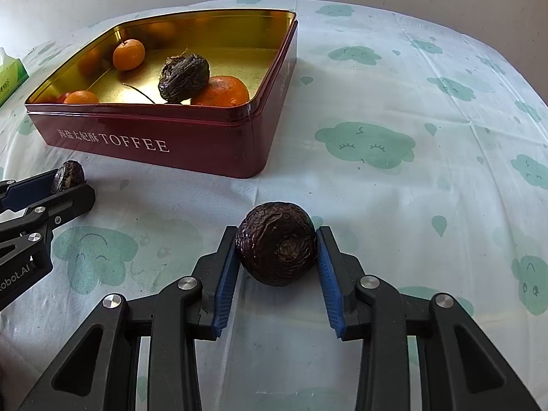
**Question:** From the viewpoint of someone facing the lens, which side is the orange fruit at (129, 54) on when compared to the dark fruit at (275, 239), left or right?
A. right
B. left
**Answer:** A. right

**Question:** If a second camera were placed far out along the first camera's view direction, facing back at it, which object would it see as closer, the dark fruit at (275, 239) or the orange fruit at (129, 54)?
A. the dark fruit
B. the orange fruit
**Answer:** B. the orange fruit

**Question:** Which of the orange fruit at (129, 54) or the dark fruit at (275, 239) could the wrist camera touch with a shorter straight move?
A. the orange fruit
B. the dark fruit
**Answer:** B. the dark fruit

